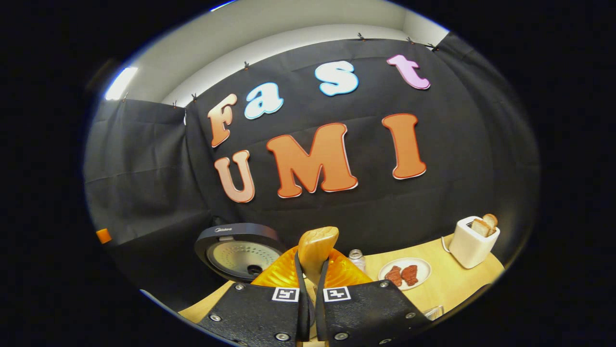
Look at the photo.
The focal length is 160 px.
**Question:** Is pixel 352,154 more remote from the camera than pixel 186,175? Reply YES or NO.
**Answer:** NO.

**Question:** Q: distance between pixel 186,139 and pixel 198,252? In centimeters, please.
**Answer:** 105.5 centimetres.

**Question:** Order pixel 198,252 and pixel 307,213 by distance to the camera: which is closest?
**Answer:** Pixel 198,252.

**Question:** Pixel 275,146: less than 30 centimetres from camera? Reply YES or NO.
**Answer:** NO.

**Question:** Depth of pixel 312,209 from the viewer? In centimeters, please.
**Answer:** 68.5 centimetres.

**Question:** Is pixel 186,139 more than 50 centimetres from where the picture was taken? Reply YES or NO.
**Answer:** YES.

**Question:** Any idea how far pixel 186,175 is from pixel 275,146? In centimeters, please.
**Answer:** 70.9 centimetres.

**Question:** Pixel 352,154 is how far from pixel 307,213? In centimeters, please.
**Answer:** 36.1 centimetres.

